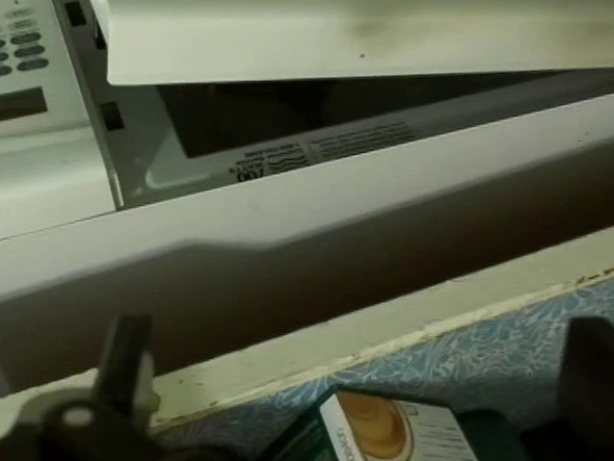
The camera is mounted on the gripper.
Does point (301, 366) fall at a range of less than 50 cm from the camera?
yes
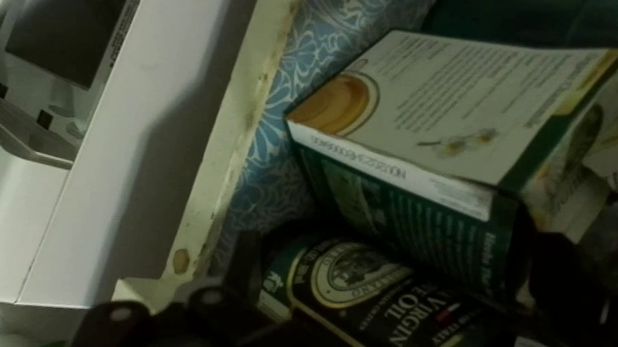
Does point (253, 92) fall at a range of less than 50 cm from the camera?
yes
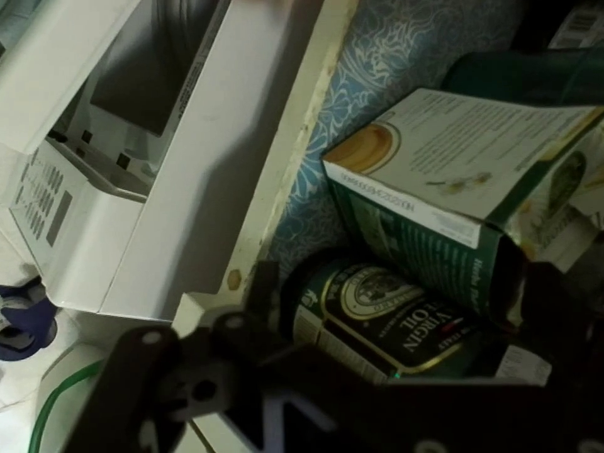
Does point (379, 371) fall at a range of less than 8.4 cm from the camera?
no
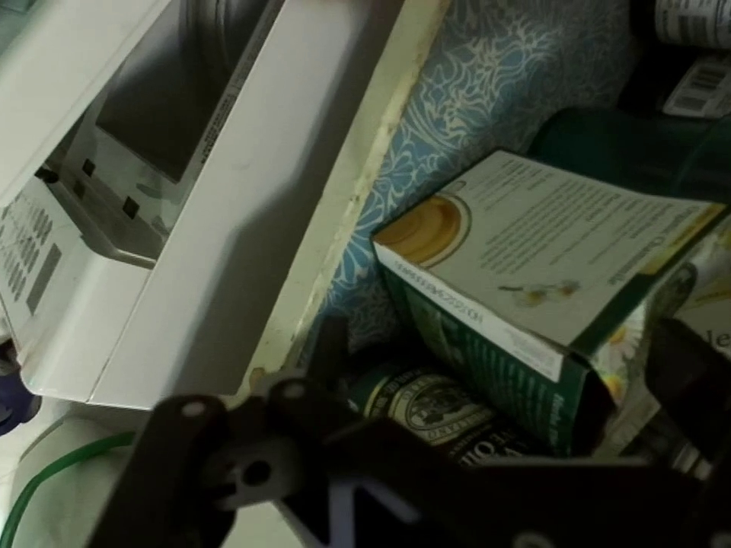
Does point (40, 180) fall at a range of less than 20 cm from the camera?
no
